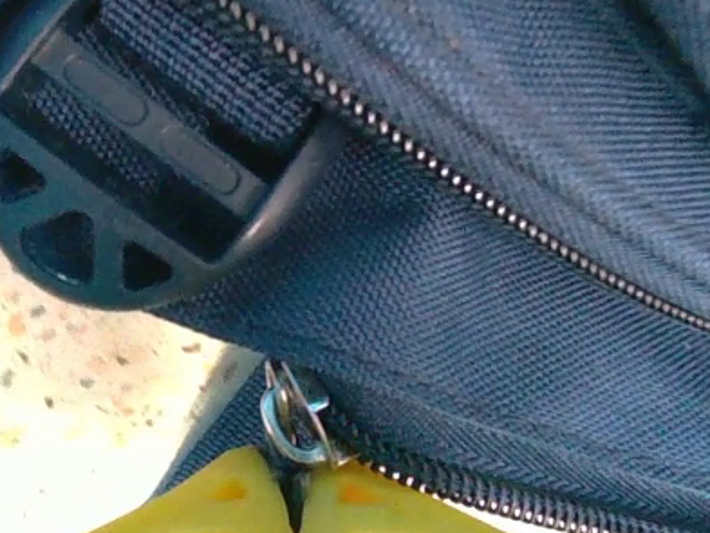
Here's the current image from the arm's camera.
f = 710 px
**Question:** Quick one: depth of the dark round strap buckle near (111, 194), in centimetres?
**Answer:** 7.0 cm

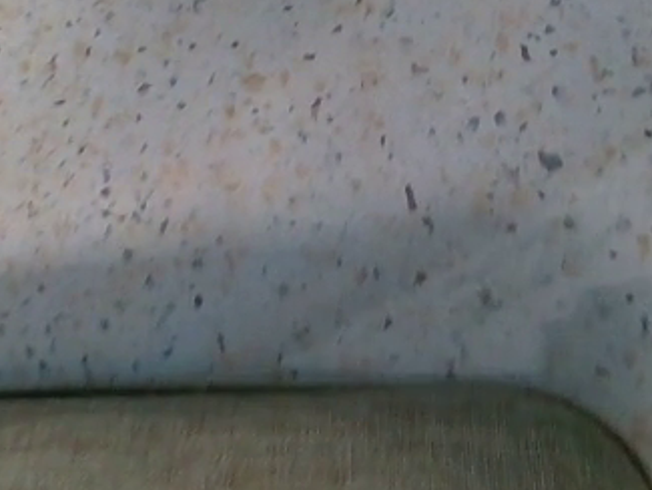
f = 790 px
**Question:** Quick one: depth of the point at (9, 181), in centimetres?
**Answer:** 18.8 cm

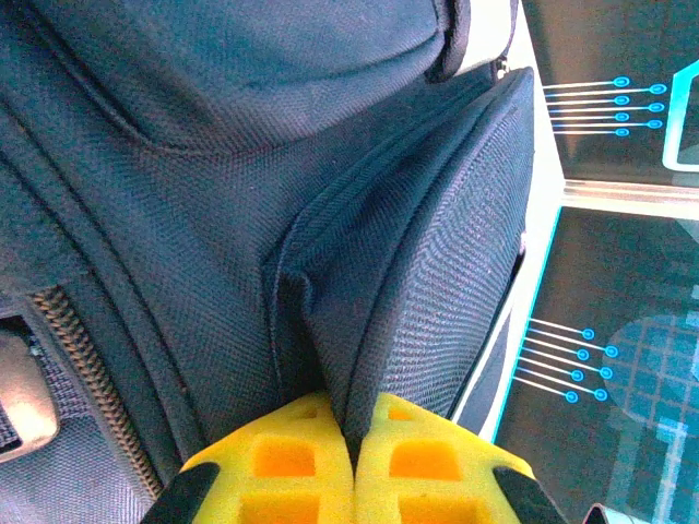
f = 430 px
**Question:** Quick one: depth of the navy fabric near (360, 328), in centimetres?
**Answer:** 7.8 cm

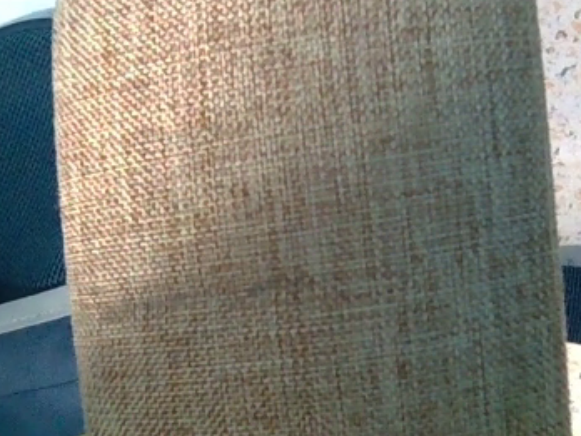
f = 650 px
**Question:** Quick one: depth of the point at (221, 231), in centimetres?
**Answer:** 6.9 cm

